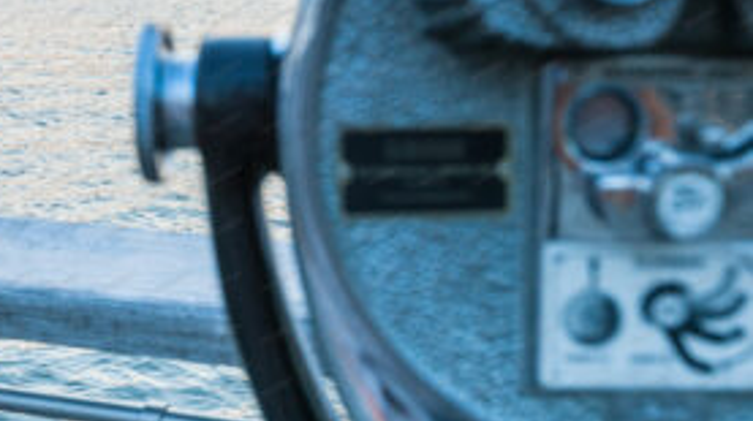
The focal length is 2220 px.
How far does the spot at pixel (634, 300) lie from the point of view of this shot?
The spot at pixel (634, 300) sits about 89.5 centimeters away.

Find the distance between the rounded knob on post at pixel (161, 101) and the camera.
Approximately 91.9 centimeters.

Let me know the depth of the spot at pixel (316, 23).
Maybe 87.6 centimeters.

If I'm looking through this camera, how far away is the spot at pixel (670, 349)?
Its depth is about 89.7 centimeters.

